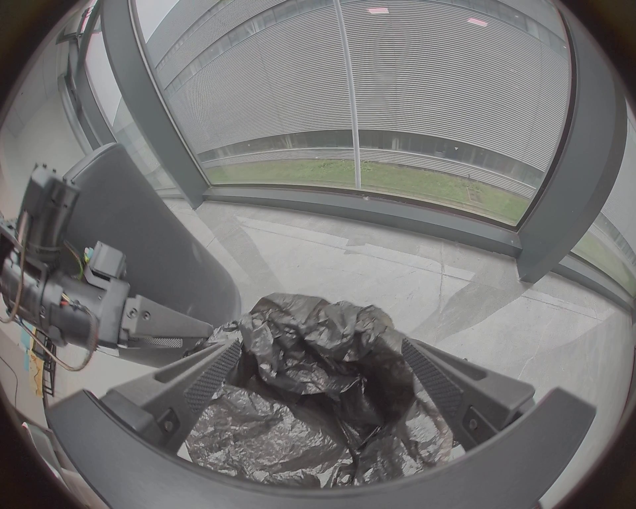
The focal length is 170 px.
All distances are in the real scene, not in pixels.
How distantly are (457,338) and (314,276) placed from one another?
352 millimetres

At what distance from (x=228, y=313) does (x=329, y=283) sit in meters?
0.232

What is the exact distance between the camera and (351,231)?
469mm

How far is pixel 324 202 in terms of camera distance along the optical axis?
50.7cm

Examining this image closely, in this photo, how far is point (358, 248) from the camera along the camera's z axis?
43.4cm

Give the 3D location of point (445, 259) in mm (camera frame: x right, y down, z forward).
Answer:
(305, 11, 351)

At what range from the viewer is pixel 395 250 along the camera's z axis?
0.404m

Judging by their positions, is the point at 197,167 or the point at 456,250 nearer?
the point at 456,250

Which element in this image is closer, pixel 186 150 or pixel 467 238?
pixel 467 238

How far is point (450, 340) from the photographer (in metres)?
0.273

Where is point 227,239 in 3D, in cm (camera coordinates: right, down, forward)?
(-33.1, -5.6, 58.5)

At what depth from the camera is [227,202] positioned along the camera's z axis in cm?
74.5

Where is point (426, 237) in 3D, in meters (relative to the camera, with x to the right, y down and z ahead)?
(0.280, -0.045, 0.396)

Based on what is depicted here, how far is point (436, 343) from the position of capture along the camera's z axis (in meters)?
0.274

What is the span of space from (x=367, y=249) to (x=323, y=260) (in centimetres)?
11.4

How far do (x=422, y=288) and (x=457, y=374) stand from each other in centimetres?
34.1

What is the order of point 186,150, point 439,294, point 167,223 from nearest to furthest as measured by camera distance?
point 167,223, point 439,294, point 186,150

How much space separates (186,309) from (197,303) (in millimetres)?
22

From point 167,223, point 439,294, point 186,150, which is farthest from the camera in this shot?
point 186,150

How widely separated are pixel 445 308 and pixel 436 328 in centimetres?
4.8

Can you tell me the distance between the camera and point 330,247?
1.509ft

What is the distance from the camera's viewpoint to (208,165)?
0.714 metres

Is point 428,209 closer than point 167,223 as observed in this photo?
No
